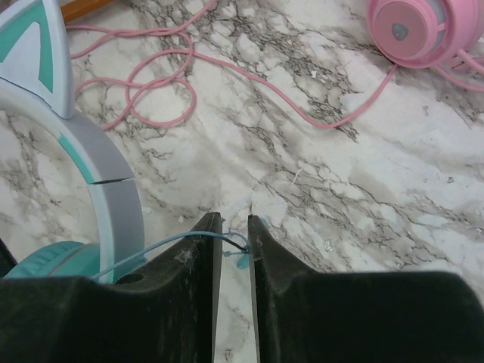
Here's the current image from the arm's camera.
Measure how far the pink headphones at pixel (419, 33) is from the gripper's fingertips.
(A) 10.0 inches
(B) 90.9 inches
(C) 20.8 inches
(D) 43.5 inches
A
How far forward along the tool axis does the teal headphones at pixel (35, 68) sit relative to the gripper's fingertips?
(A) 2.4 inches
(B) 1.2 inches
B
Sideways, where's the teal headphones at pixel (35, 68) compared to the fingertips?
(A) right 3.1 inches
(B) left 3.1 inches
B
